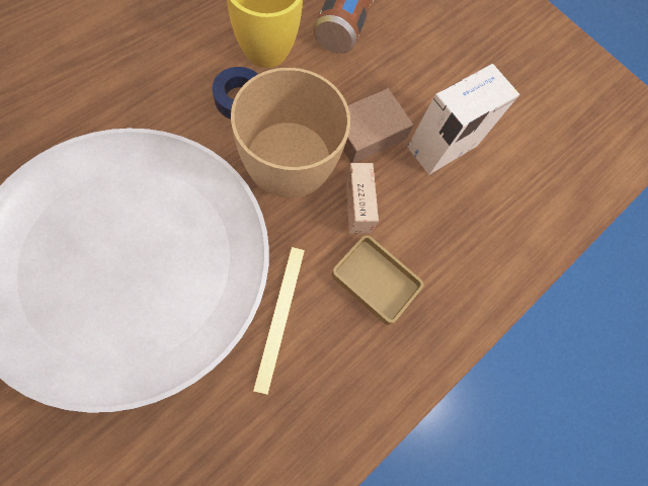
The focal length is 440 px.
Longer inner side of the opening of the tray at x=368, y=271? About 7 centimeters.
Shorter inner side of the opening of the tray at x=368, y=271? About 5 centimeters.
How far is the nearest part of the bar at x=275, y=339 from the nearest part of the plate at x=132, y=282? About 2 centimeters.
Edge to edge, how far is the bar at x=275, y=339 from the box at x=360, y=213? About 5 centimeters.
